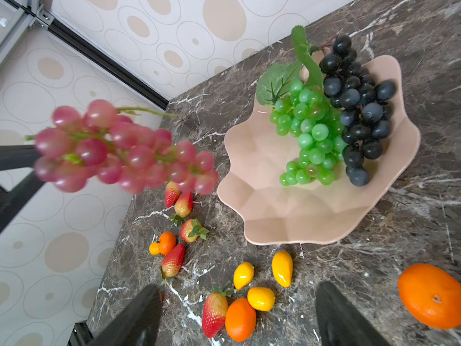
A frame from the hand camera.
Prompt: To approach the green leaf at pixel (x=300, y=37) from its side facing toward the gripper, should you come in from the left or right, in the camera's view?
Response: left

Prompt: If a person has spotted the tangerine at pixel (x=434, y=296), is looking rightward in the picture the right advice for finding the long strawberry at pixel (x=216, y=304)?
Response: no

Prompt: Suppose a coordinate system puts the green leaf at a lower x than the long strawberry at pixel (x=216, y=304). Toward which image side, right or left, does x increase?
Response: left

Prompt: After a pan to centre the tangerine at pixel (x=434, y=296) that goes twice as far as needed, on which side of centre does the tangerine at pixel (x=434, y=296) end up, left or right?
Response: left

